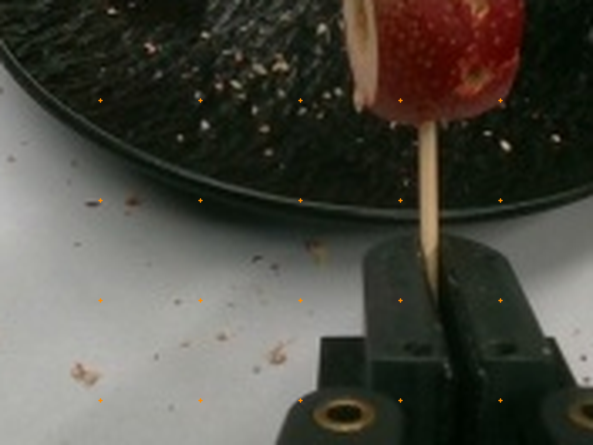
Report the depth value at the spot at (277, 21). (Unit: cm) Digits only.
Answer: 21.4
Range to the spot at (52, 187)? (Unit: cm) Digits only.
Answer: 18.0
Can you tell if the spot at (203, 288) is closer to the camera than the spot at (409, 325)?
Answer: no
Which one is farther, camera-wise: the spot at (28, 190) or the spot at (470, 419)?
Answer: spot at (28, 190)
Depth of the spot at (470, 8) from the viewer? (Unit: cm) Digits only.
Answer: 7.9
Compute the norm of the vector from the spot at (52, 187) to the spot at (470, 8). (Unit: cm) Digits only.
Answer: 12.8
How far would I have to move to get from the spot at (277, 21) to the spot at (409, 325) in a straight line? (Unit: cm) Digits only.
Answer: 14.9
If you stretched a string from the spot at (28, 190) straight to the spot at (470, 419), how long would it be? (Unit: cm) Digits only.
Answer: 13.5
